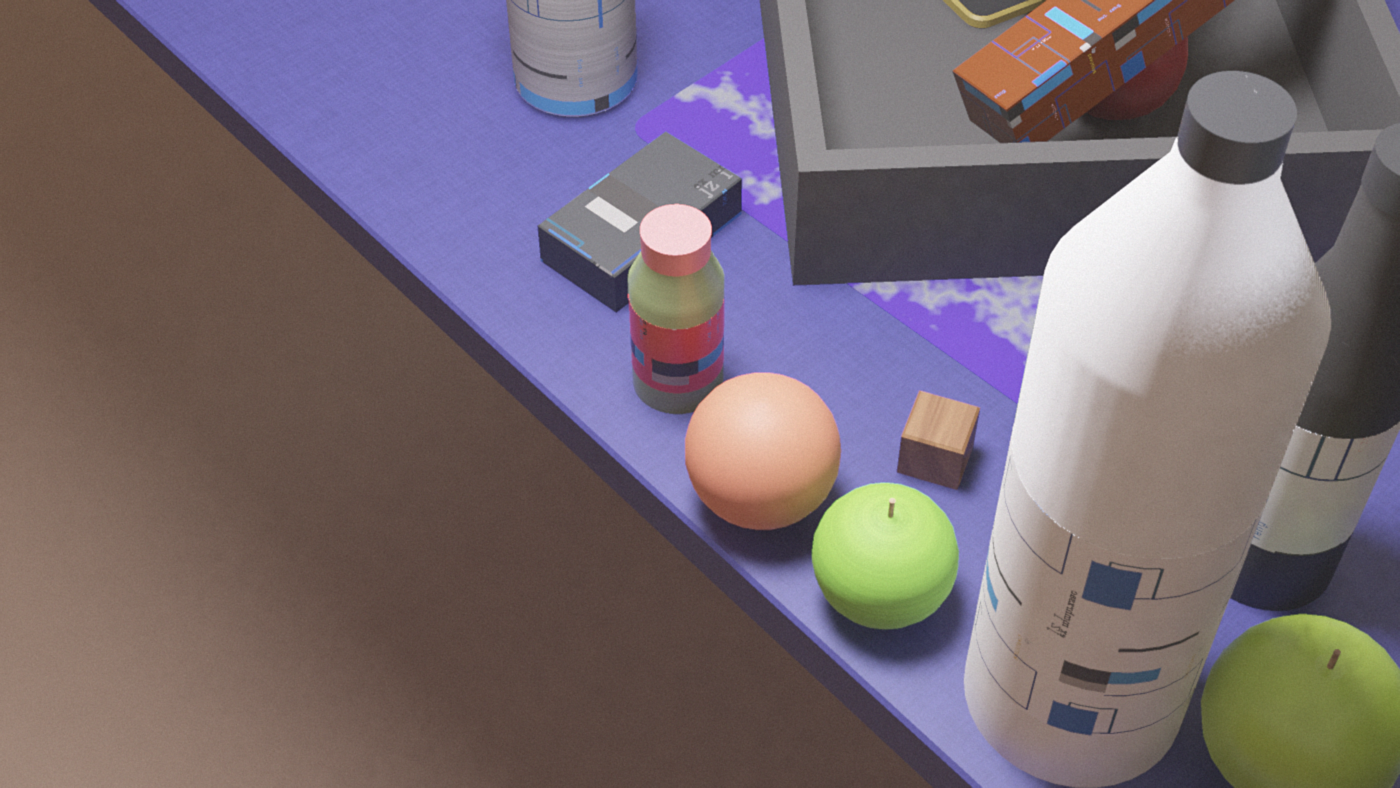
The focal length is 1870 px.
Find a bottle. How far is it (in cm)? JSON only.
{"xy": [676, 311], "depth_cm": 80.1}
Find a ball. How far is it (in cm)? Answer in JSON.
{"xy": [762, 451], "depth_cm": 76.3}
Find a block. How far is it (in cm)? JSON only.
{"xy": [938, 440], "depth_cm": 80.7}
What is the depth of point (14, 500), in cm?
183.3
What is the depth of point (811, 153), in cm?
85.4
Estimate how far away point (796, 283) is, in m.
0.903
